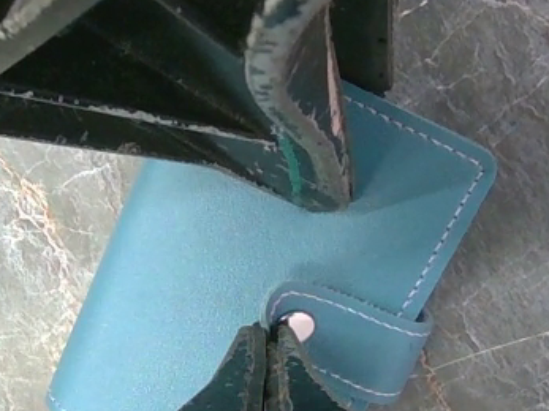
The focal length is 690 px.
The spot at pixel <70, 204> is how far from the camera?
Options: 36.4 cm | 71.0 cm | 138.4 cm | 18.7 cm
18.7 cm
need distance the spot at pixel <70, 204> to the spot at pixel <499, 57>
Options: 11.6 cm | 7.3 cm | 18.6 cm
11.6 cm
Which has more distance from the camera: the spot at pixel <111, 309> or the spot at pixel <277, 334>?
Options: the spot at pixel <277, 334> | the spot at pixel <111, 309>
the spot at pixel <111, 309>
